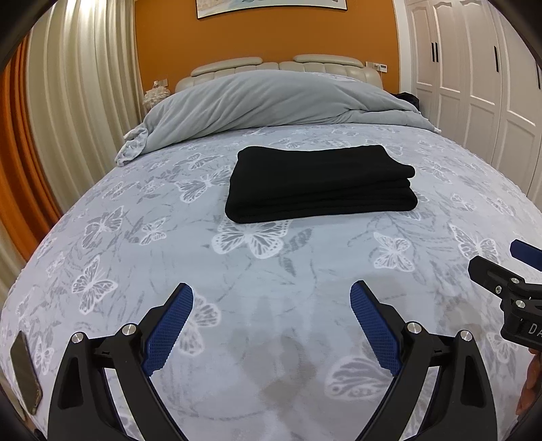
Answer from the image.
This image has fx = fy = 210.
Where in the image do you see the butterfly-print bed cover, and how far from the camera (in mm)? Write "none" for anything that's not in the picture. <169, 244>, 287mm
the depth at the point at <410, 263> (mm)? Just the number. 219
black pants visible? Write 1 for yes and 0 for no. 1
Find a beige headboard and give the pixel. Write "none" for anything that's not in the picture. <278, 64>
